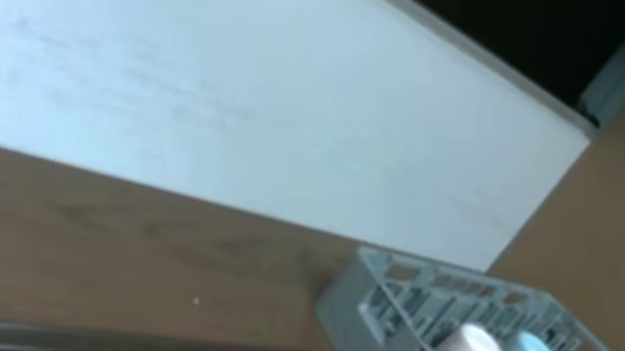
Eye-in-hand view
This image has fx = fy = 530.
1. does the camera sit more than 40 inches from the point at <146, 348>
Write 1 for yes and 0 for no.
0
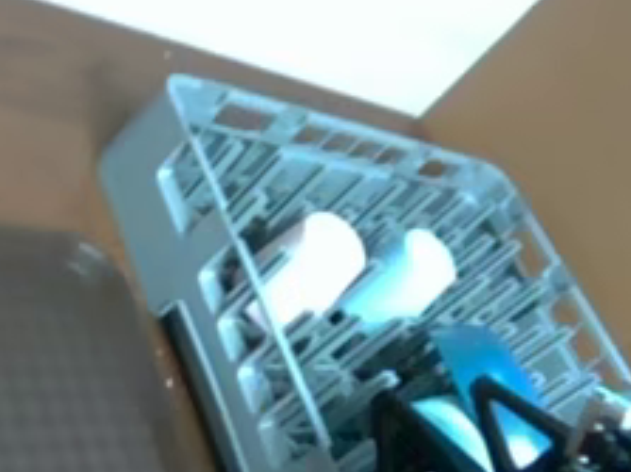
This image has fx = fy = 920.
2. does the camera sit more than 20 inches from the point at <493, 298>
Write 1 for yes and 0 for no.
1
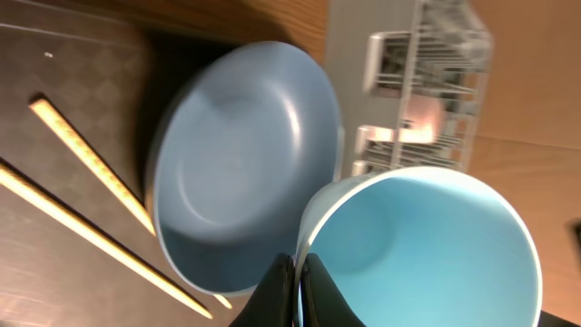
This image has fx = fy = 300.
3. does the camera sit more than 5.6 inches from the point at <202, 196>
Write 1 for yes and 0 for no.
1
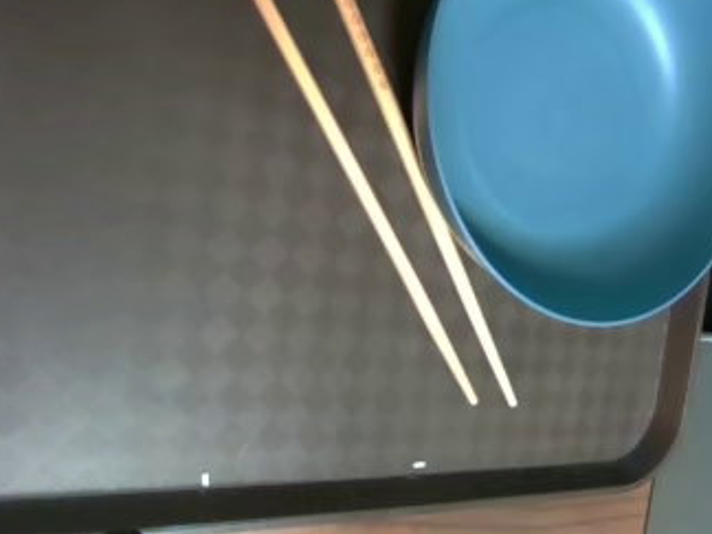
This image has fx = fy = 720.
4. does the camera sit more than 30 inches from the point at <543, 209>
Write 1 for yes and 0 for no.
0
